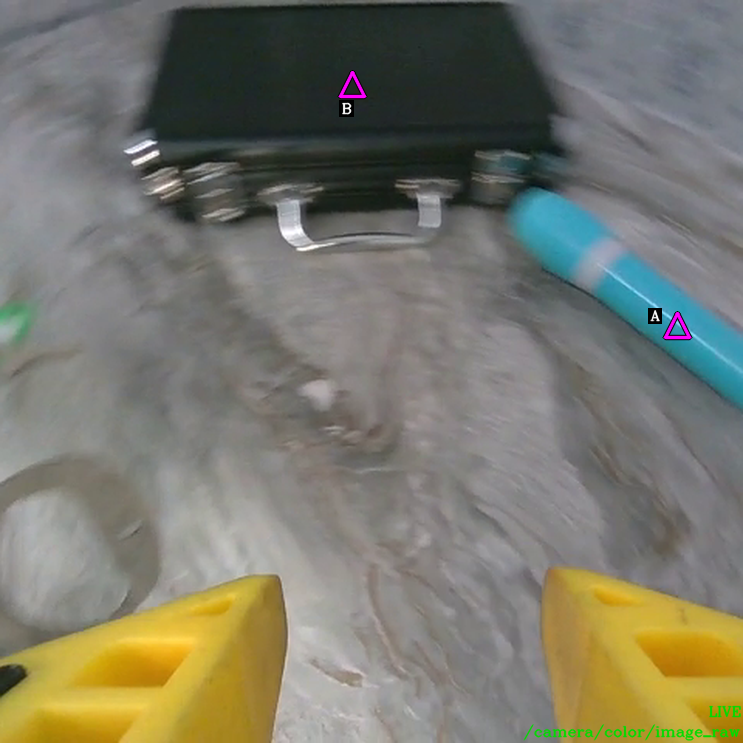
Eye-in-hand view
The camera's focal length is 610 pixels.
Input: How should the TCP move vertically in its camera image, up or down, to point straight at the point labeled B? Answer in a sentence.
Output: In the wrist camera image, pointing straight at the point labeled B requires the gripper to move up.
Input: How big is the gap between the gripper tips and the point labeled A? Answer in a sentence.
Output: Right now, the point labeled A is 30.7cm from the gripper tips.
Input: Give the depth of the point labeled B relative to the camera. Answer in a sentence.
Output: The point labeled B sits 42.9cm from the camera.
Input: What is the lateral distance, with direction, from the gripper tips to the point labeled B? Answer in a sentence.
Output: The side-to-side move that centers the gripper on the point labeled B is 3.9cm to the left.
